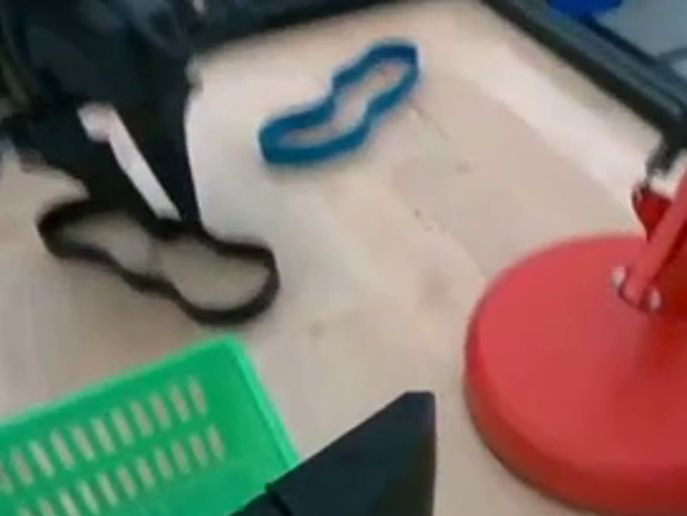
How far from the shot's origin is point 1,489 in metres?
0.308

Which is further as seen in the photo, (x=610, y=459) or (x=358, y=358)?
(x=358, y=358)

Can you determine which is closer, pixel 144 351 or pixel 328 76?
pixel 144 351

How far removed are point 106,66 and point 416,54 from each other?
0.860 feet

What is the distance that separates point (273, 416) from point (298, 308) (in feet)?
0.409

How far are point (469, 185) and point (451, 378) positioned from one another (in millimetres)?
147

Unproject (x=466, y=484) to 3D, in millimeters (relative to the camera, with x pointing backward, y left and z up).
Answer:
(-318, -49, -90)

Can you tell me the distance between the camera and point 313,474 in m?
0.079

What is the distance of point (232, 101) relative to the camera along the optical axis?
1.867 feet

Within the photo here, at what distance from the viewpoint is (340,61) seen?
598mm

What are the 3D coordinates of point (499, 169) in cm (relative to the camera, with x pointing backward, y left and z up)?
(-47.6, -9.3, 5.2)

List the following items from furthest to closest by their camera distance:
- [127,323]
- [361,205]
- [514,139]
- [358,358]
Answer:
[514,139] → [361,205] → [127,323] → [358,358]

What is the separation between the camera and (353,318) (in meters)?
0.398

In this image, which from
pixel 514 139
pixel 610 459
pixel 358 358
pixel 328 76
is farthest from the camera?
pixel 328 76

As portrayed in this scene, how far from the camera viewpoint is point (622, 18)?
2.408 meters

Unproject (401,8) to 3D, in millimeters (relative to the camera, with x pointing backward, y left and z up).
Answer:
(-655, -48, 198)

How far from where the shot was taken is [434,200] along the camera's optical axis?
1.515ft

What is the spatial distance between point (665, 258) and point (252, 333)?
7.80 inches

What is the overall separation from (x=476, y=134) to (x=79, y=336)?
255mm

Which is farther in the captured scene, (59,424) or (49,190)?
(49,190)

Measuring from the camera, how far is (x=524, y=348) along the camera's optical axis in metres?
0.333

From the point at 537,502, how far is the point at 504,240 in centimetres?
16.0

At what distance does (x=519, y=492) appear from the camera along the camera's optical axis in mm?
312
